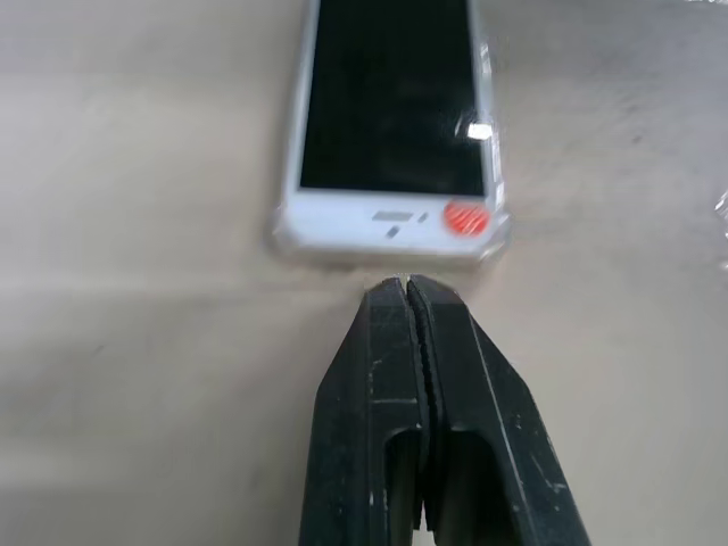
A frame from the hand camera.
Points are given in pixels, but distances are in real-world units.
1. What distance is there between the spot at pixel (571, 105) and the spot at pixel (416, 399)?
It comes to 12.6 centimetres.
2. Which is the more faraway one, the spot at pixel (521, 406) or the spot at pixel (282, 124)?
The spot at pixel (282, 124), I'd say.
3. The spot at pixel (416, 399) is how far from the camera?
I'd say 6.1 centimetres.
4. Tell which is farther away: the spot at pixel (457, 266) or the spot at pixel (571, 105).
The spot at pixel (571, 105), I'd say.
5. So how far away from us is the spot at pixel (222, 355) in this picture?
Maybe 10.3 centimetres.
